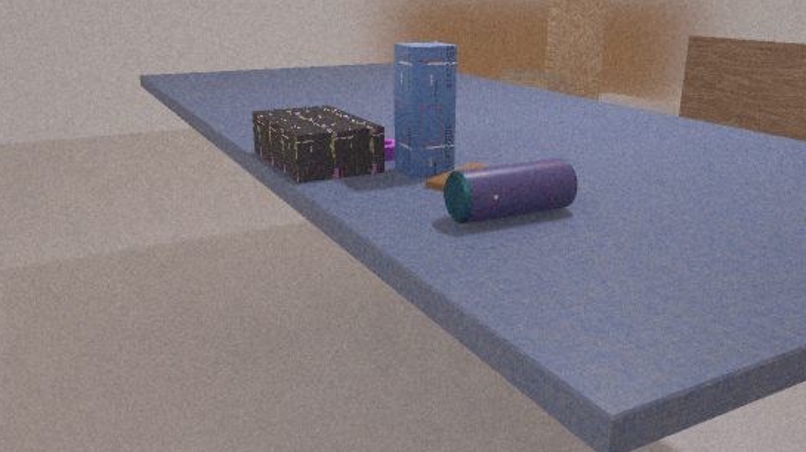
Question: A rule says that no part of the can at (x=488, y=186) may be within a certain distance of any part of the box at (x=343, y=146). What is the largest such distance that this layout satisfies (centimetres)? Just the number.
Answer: 18.8

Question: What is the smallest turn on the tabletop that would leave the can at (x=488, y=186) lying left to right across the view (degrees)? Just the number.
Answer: 25

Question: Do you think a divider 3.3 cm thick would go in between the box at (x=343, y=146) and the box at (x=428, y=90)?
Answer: No.

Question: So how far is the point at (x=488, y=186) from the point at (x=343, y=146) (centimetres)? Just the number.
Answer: 24.3

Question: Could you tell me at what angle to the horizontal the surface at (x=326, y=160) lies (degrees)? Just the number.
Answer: 90

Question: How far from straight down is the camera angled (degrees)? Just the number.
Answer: 71

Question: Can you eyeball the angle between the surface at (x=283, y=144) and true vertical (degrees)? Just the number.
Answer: 0

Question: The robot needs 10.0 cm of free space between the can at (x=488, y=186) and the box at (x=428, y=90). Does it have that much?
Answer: Yes.

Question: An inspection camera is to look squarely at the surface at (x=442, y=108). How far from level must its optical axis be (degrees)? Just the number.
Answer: 0

